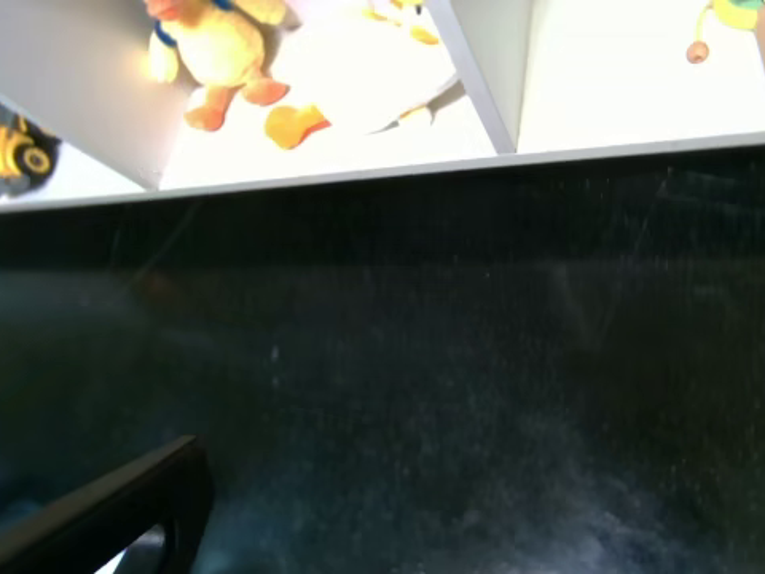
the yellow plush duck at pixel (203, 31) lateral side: left
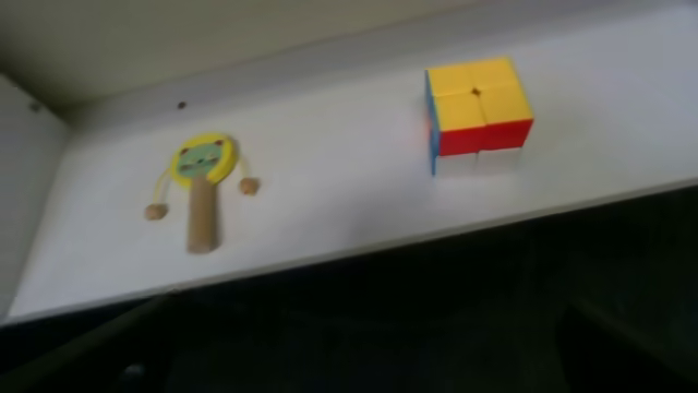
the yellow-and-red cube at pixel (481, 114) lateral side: right
